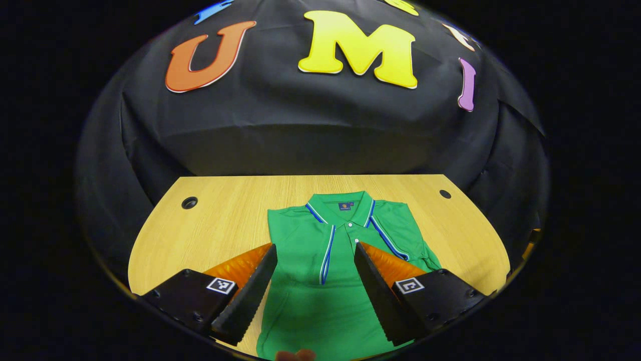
What's the camera's distance to the wooden table at 225,220?
Answer: Roughly 313 millimeters
In terms of distance from the camera, does the green polo shirt at 320,260 exceed the surface at 411,279? Write 1 for yes and 0 for no.
Answer: 1
Give the depth of the surface at 327,304 relative to the camera.
Answer: Roughly 180 millimeters
hey which is further back, the surface at 337,193 or the surface at 406,232
Answer: The surface at 337,193
need distance the surface at 337,193 to the green polo shirt at 320,260
Answer: Roughly 212 millimeters
Give me the range from the camera to the surface at 275,179.
Answer: Roughly 465 millimeters
Relative to the camera, is the surface at 443,241 farther off than the surface at 246,137? Write 1 for yes and 0 for no.
Answer: 0
Work out how far the wooden table at 225,220 is from the surface at 246,137.
Answer: Roughly 254 millimeters
